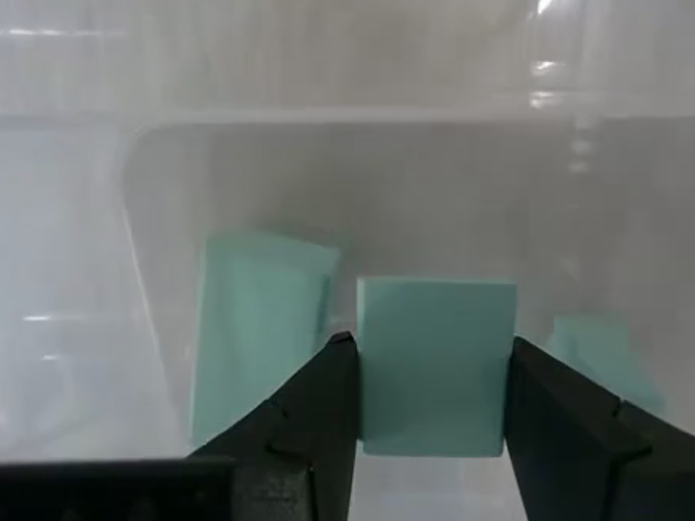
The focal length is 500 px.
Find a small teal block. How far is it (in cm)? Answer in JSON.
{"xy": [433, 324], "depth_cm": 9.8}
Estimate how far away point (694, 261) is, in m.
0.131
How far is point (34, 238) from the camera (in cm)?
13.9
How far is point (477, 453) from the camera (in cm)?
10.1
